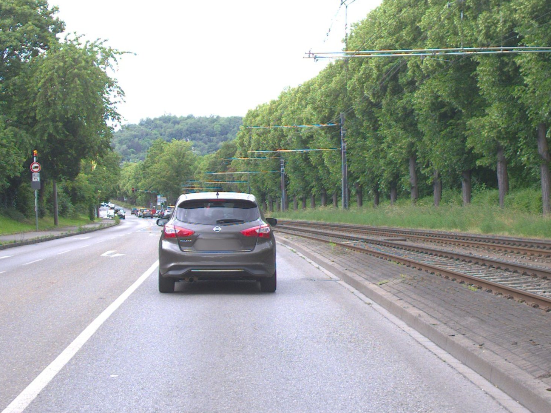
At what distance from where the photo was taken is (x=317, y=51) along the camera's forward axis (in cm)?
3954

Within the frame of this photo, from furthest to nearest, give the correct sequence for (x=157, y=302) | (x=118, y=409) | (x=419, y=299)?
(x=157, y=302) → (x=419, y=299) → (x=118, y=409)

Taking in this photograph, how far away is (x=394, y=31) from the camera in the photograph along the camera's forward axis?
249 feet

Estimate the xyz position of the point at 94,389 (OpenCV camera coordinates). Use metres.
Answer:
(-1.38, 1.38, 9.82)

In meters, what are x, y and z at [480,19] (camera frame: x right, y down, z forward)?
(8.43, -7.66, 53.29)

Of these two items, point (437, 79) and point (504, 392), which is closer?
point (504, 392)

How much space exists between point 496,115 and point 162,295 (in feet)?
135

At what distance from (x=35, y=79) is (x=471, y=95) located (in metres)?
28.7

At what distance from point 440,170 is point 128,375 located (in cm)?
6707

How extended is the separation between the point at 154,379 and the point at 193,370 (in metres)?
0.67

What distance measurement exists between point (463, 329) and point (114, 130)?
67991 millimetres

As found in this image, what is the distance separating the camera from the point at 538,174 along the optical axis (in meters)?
66.1

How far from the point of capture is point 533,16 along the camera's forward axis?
149ft

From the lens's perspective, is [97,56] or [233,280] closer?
[233,280]

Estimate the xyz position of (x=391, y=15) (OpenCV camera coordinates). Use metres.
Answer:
(7.02, -11.54, 78.58)

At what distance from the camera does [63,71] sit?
2934 inches

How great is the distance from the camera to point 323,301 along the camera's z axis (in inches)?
705

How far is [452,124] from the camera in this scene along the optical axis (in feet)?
225

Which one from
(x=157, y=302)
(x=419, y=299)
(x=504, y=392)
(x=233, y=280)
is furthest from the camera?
(x=233, y=280)

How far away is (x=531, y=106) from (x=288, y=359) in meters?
43.1

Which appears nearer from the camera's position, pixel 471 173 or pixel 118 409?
pixel 118 409

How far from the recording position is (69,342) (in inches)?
495

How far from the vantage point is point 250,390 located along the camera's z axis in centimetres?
974
